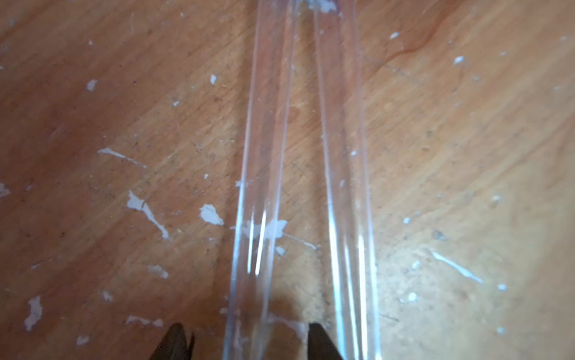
Give me the range from the camera to the spot at <329, 306>. Answer in mm.
The depth is 108 mm.
Work out how far the spot at <325, 322> is from the camera's viewpoint. Answer in mm.
I'd estimate 107 mm.
How far does the camera sit from the spot at <288, 228>, in mm?
Somewhere near 107 mm.
